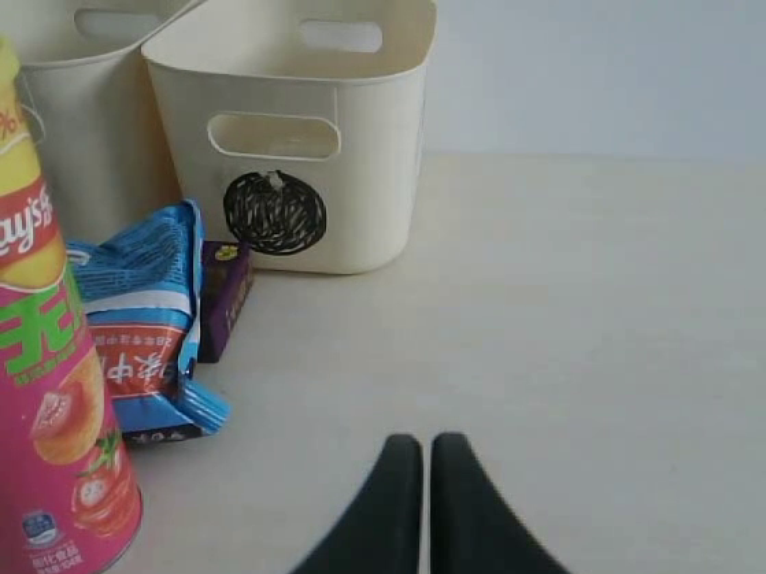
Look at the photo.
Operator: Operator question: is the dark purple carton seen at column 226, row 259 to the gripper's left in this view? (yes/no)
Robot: Yes.
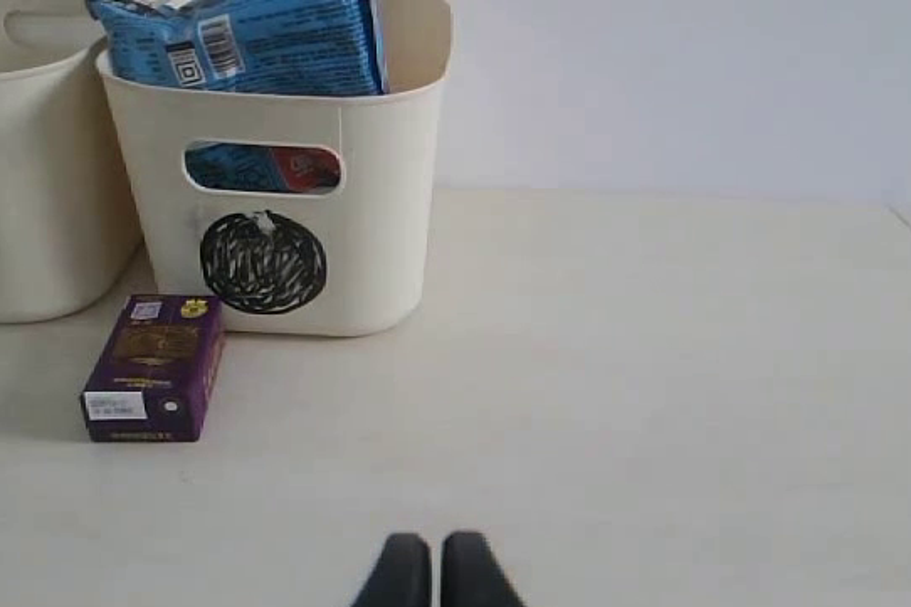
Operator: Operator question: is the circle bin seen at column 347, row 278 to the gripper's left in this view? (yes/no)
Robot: Yes.
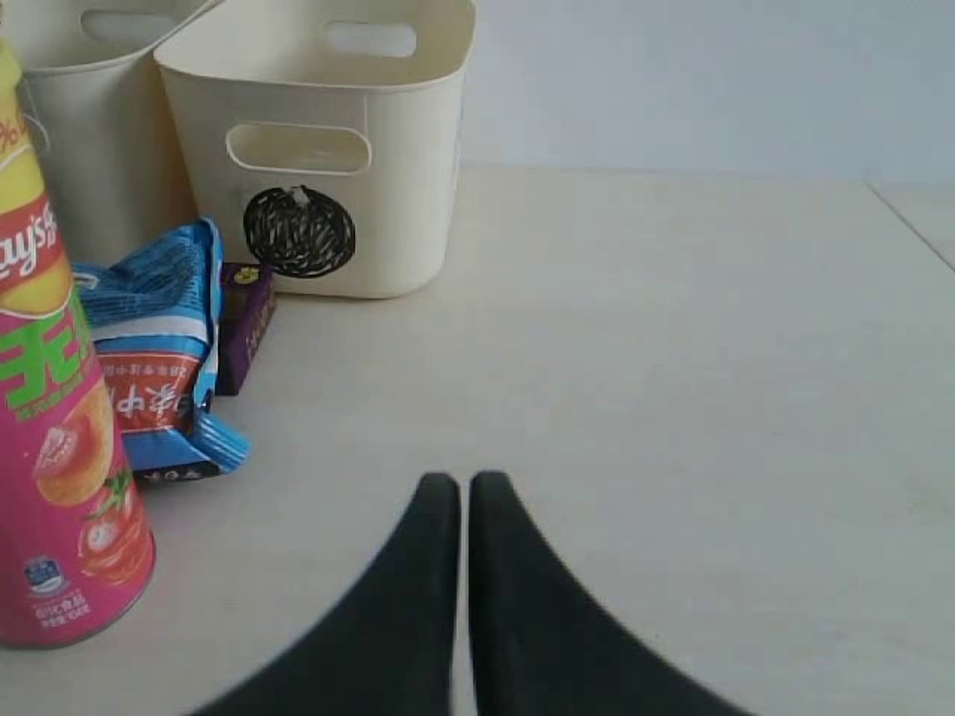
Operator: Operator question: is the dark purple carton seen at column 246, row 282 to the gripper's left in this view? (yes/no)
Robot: Yes.
